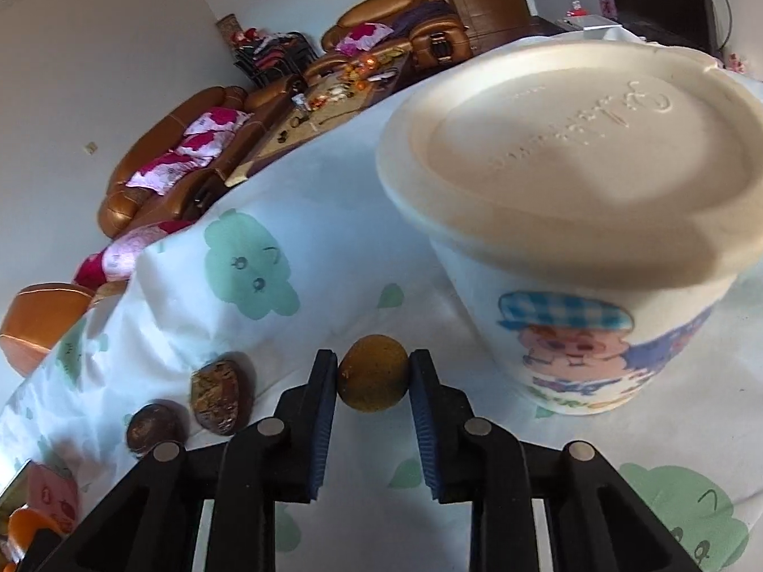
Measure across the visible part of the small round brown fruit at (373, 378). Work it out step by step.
Actual span ≈ 2.8 cm
Opposite edges: (373, 334), (373, 412)
Span in the image = 412 - 334 = 78 px
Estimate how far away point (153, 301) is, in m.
0.180
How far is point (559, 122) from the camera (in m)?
0.073
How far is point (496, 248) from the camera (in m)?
0.050
